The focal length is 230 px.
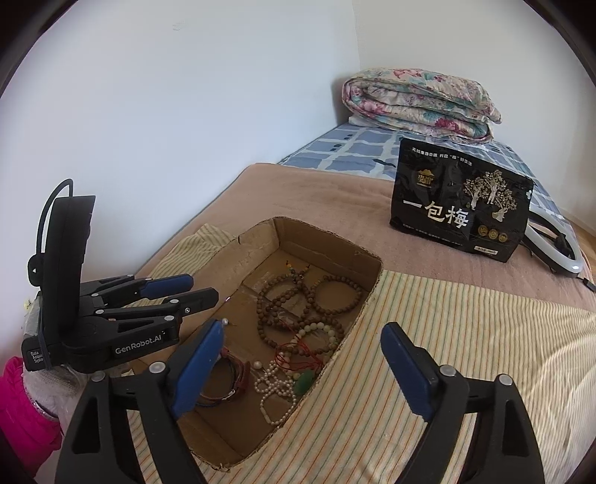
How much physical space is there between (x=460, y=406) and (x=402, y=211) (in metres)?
0.329

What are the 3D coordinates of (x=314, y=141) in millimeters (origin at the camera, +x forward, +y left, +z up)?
(814, -58, 458)

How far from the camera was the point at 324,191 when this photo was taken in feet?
1.531

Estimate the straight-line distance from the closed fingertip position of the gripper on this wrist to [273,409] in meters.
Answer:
0.127

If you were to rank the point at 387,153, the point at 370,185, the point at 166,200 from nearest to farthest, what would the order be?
the point at 166,200 < the point at 370,185 < the point at 387,153

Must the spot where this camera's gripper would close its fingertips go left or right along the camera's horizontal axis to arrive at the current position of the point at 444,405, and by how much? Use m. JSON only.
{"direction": "right", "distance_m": 0.046}

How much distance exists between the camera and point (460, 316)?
229 millimetres

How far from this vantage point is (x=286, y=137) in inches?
26.93

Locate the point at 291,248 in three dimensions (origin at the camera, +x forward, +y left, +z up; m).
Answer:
(0.324, 0.012, 0.015)

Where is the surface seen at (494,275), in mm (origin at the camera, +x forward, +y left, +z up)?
(263, -305, -27)

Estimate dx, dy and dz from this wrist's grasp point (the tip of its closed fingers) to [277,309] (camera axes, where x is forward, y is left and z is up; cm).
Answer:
(13.8, 2.7, -2.4)

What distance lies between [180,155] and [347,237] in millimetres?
365

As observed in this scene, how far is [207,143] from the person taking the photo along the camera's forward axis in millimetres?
436

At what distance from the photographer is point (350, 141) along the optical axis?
30.13 inches

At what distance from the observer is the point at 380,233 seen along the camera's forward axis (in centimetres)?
35.6

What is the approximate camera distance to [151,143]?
0.320 m

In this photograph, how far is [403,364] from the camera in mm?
84

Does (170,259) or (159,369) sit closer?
(159,369)

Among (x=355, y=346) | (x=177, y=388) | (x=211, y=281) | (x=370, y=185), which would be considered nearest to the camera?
(x=177, y=388)

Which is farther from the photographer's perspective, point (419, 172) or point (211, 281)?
point (419, 172)

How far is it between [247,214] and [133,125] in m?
0.292

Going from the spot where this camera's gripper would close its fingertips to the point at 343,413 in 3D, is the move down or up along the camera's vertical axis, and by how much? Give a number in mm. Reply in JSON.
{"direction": "down", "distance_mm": 112}

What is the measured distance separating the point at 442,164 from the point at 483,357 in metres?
0.268

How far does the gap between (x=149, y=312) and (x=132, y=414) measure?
0.198 m

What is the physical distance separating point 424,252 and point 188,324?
34.5cm

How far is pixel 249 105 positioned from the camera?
0.493 metres

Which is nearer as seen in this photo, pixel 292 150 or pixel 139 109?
pixel 139 109
